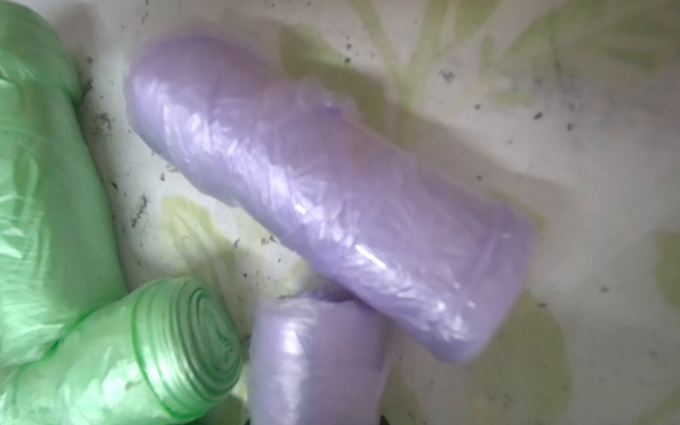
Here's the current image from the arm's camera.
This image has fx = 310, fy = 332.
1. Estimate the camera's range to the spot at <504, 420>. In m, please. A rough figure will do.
0.08 meters
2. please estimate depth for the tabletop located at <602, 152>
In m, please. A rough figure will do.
0.09 meters
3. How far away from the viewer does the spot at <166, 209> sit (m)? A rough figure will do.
0.11 meters
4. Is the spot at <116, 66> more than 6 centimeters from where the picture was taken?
yes
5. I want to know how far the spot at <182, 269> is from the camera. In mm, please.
108 millimeters
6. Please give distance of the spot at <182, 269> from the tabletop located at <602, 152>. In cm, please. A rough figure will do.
13 centimeters
